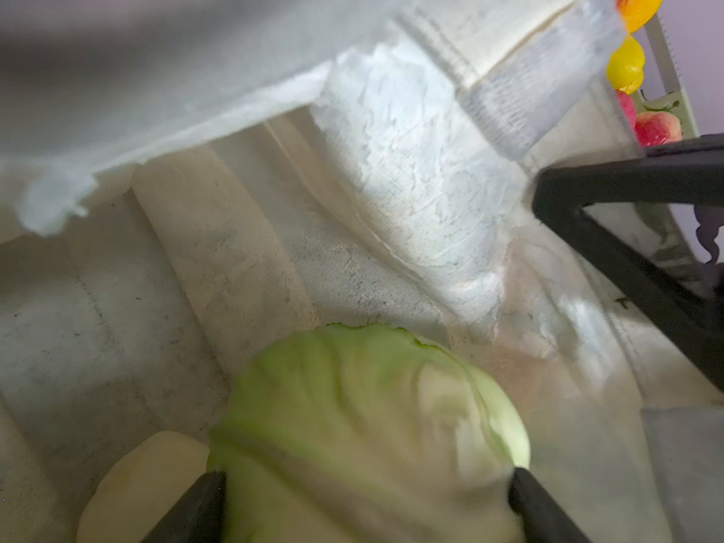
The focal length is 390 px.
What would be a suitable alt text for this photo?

A close-up from a gripper camera shows a pale green cabbage against a wrinkled, whitish fabric-like surface.

how far is it the point at 620,303 to the cabbage at 369,412
Tell me briefly.

Somewhere around 0.102 metres.

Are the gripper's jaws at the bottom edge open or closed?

Open, around an object

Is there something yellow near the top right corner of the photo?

Yes, a bright yellow object is visible near the top right corner.

the depth at the cabbage at 369,412? Tell me briefly.

It's about 0.084 metres away.

Is the point at 715,90 more in the foreground than the point at 443,472? Reply YES or NO.

NO

